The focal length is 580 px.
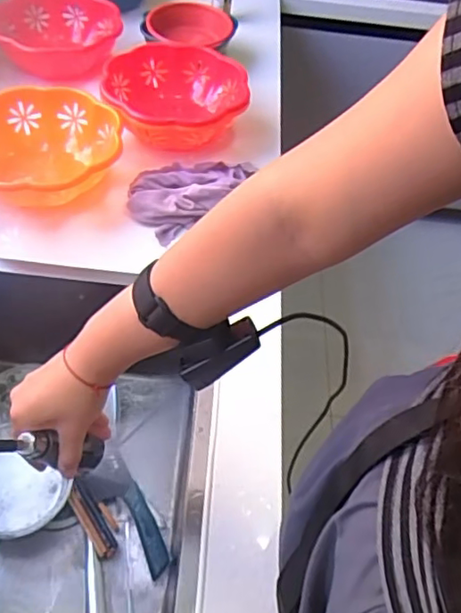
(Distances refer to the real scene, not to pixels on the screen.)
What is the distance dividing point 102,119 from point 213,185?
0.222 m

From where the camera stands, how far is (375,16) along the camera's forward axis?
1.478 meters

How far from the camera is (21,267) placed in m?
0.784

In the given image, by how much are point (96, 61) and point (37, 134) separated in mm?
235

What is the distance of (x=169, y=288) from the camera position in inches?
17.03

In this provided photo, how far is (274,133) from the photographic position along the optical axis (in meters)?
1.039

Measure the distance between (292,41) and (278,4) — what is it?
105mm

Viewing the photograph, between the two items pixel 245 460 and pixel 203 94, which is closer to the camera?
pixel 245 460

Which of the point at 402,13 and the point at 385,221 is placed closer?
the point at 385,221

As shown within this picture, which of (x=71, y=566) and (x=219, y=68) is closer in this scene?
(x=71, y=566)

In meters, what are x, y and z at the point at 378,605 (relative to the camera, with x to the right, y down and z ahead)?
(0.080, 0.161, 0.335)

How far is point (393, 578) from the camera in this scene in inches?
12.96

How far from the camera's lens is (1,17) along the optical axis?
107.5 centimetres

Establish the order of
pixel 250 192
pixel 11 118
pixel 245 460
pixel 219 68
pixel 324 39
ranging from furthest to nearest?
1. pixel 324 39
2. pixel 219 68
3. pixel 11 118
4. pixel 245 460
5. pixel 250 192

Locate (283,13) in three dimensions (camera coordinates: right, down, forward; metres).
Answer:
(0.135, -0.746, 1.410)

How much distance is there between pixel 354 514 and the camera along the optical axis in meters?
0.372

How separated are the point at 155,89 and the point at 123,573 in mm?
781

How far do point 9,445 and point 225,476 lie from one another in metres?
0.252

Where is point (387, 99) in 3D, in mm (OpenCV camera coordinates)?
(81, -108, 293)

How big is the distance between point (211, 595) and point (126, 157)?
63.9 centimetres

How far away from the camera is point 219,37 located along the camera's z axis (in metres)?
1.100

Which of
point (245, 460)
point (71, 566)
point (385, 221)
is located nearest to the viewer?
point (385, 221)

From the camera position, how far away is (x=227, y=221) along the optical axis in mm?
388
